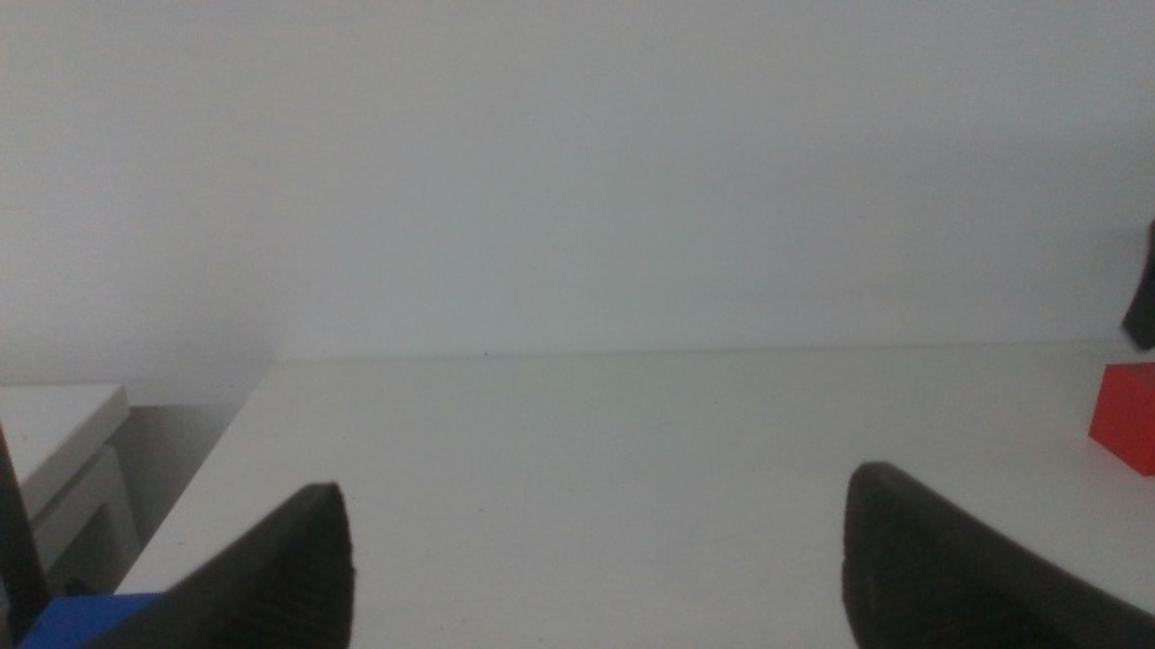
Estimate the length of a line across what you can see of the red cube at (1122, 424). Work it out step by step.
True size ≈ 5.8 cm
Opposite edges: (1122, 365), (1122, 458)
Size in the image = 458 - 365 = 93 px
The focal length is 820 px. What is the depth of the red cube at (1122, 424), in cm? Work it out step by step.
Distance = focal length × true size / size in the image = 820 × 5.8 / 93 = 51.1 cm
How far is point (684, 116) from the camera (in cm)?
59.4
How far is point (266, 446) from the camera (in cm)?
54.5
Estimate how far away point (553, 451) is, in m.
0.530
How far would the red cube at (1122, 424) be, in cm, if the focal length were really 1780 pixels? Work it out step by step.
Distance = focal length × true size / size in the image = 1780 × 5.8 / 93 = 111.0 cm
